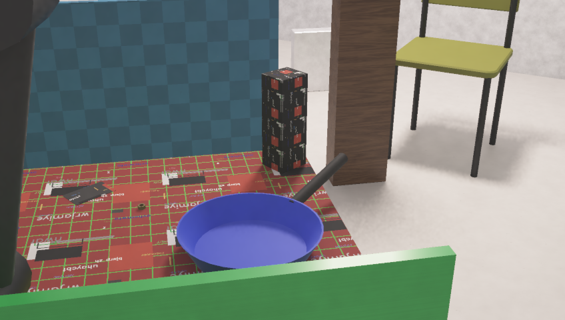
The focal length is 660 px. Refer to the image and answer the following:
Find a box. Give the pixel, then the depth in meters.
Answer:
(284, 119), 1.305 meters

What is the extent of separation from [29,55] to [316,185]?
641 millimetres

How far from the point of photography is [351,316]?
0.76 m

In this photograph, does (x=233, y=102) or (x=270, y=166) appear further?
(x=233, y=102)

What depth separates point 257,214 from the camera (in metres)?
1.17

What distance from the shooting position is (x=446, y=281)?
0.77m

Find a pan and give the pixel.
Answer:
(254, 227)

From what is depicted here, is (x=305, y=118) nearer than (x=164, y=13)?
Yes

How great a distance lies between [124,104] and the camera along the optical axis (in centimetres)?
167.2

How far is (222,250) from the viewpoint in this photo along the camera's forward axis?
108.3 cm

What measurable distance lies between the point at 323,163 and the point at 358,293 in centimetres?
211.6

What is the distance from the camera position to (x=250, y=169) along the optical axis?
4.502 feet

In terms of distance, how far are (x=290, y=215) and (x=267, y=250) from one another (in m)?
0.10

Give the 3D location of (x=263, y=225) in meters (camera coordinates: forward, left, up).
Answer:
(1.158, 0.034, -0.115)

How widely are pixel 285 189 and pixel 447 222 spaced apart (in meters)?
1.27

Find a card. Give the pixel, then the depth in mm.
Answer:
(88, 193), 1269 mm

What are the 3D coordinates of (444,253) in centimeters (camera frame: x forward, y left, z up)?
(75.6, -18.7, -10.8)

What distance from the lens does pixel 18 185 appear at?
2.351 ft

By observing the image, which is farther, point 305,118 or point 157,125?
point 157,125

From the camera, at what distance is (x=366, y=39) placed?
95.25 inches
